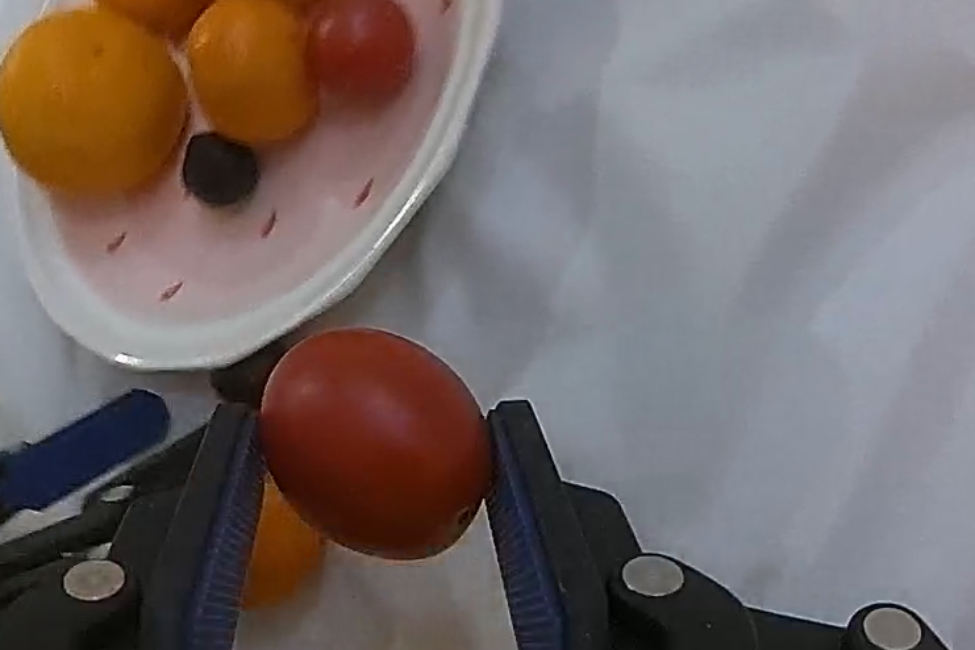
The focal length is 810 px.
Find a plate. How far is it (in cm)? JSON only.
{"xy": [153, 275], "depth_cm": 25.3}
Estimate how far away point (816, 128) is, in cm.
14.4
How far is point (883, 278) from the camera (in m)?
0.14
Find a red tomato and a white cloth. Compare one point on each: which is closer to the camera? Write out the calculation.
Red tomato: at (379, 448), depth: about 11.0 cm
White cloth: at (949, 198), depth: about 13.6 cm
Compare the depths: 11.0 < 13.6
Closer to the camera: red tomato
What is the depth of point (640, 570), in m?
0.08
